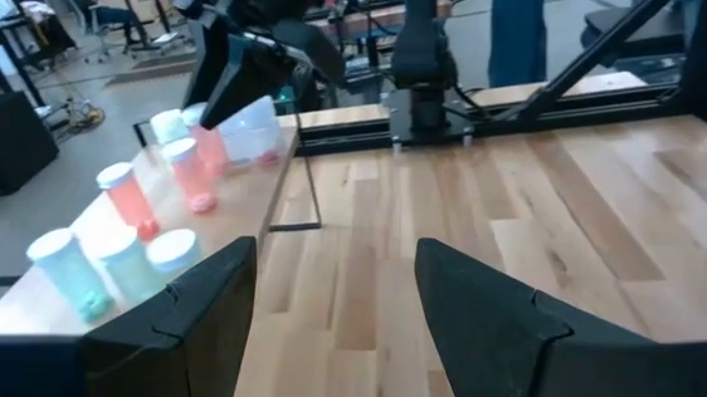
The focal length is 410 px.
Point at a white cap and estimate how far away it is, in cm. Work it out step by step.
Pixel: (174, 250)
Endpoints: (148, 259), (198, 241)
Size in pixels = √((198 - 148)² + (259 - 241)²) = 53 px
Actual size ≈ 2.7 cm
Depth = focal length · actual size / size in pixels = 410 · 2.7 / 53 = 20.9 cm
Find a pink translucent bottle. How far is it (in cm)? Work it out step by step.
Pixel: (180, 152)
Endpoints: (176, 141), (210, 210)
Size in pixels = √((210 - 176)² + (210 - 141)²) = 77 px
Actual size ≈ 6.5 cm
Depth = focal length · actual size / size in pixels = 410 · 6.5 / 77 = 34.6 cm
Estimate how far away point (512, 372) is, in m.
0.07
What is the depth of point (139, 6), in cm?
511.6
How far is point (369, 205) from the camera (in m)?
0.56
